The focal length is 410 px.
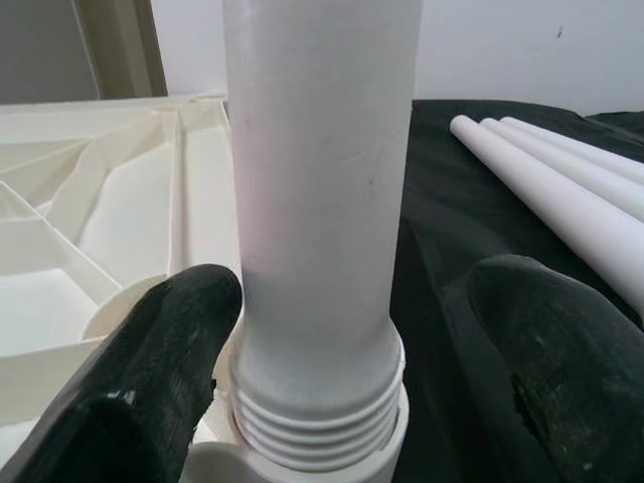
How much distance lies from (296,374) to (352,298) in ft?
0.070

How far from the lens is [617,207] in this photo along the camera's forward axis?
0.239 m

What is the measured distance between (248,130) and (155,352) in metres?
0.042

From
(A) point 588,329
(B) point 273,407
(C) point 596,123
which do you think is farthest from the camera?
(C) point 596,123

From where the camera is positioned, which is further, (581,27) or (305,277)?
(581,27)

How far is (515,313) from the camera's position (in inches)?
3.13

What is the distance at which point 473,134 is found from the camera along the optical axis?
39.8cm

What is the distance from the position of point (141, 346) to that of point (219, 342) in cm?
1.9

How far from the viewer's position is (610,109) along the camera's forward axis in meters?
0.540

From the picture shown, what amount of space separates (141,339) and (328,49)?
56mm

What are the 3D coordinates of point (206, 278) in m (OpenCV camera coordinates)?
(-0.024, 0.009, 0.084)

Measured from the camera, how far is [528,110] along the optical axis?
51.4 centimetres

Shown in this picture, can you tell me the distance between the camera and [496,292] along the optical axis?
8.8 cm

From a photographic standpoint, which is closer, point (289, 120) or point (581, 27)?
point (289, 120)

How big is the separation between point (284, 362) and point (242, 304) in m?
0.017

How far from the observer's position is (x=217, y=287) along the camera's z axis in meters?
0.084

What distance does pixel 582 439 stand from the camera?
2.44 inches

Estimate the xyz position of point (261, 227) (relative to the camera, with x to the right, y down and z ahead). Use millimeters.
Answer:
(-12, -2, 83)

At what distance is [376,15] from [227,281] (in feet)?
0.193

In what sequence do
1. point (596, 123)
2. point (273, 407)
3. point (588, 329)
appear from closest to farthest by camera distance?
1. point (588, 329)
2. point (273, 407)
3. point (596, 123)

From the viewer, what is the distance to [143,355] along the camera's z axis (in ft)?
0.204

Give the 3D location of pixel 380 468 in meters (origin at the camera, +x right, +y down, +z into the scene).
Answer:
(0.014, 0.055, 0.095)
